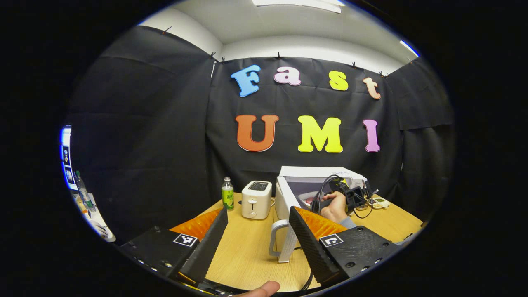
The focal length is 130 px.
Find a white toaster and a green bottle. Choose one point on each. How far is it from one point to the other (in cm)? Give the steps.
White toaster: pixel (256, 199), depth ≈ 54.8 cm
Green bottle: pixel (227, 198), depth ≈ 61.5 cm
Gap in the image plane ≈ 15.5 cm
Depth gap = 61.5 - 54.8 = 6.7 cm
Straight-line distance = √(gap in the image plane² + depth gap²) = √(15.5² + 6.7²) = 16.9 cm
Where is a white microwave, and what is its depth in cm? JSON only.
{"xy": [321, 175], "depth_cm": 57.1}
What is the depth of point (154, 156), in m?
0.620
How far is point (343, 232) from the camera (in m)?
0.067
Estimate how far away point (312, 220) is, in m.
0.111
